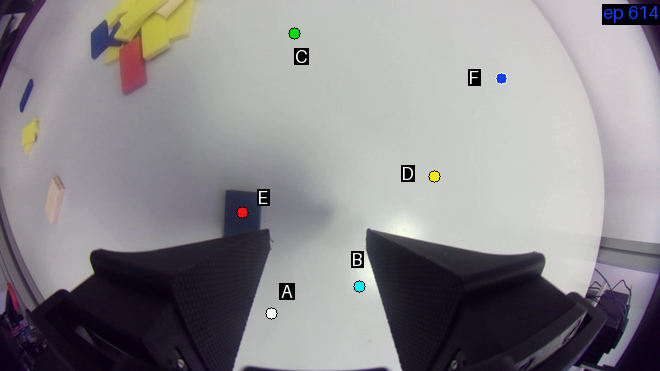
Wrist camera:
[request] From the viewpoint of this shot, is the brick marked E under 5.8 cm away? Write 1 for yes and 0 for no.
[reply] 0
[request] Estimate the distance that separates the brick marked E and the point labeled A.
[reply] 7.1 cm
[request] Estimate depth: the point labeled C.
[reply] 14.2 cm
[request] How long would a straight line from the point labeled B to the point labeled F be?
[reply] 23.4 cm
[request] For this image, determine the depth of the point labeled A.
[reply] 13.5 cm
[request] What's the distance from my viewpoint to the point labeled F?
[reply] 17.1 cm
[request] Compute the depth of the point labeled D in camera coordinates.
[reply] 15.4 cm
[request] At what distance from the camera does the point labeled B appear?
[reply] 14.4 cm
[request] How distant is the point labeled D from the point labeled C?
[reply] 14.1 cm
